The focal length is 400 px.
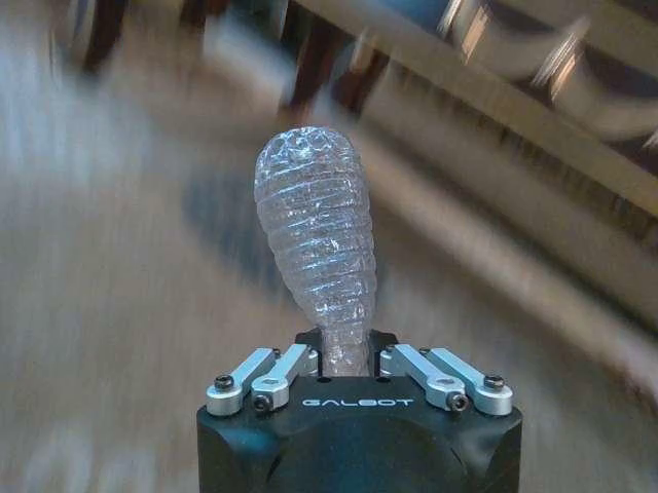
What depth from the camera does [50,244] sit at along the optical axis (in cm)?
33.1

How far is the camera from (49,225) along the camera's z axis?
1.127ft

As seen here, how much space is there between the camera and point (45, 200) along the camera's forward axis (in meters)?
0.365

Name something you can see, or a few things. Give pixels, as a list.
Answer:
- crushed clear ribbed plastic bottle (318,240)

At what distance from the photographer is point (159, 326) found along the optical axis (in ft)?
1.132

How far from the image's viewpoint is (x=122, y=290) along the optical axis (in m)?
0.336
